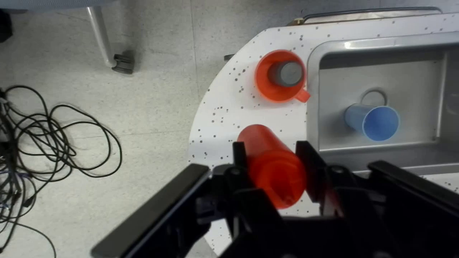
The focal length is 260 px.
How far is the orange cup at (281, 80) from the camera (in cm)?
28.0
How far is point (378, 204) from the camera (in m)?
0.12
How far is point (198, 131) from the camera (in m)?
0.34
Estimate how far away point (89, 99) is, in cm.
88.0
